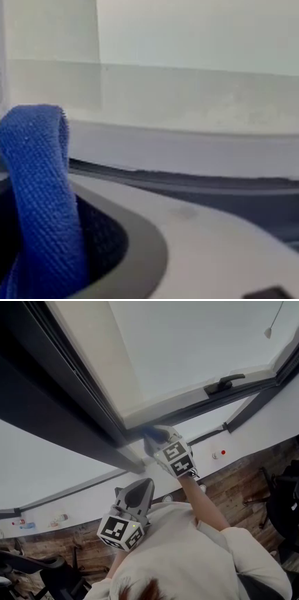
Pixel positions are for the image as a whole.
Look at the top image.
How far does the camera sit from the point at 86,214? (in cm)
Its depth is about 7.4 centimetres.
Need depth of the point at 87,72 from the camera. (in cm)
Maybe 14.4 centimetres.
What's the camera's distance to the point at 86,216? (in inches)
That's 2.9 inches.
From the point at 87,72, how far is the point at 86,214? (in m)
approx 0.107 metres
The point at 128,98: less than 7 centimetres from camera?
no
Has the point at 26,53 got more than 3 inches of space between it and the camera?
yes
